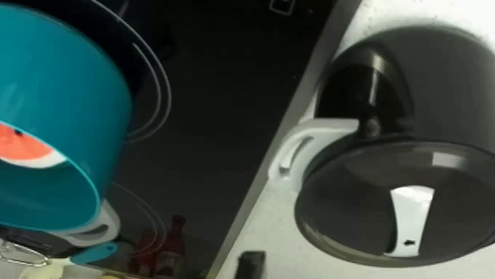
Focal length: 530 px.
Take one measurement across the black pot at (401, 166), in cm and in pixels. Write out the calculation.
True size ≈ 12.3 cm
Opposite edges: (368, 37), (422, 264)
Size in the image = √((422 − 368)² + (264 − 37)²) = 233 px
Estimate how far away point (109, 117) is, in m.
0.302
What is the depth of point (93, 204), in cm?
30.5
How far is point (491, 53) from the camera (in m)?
0.276
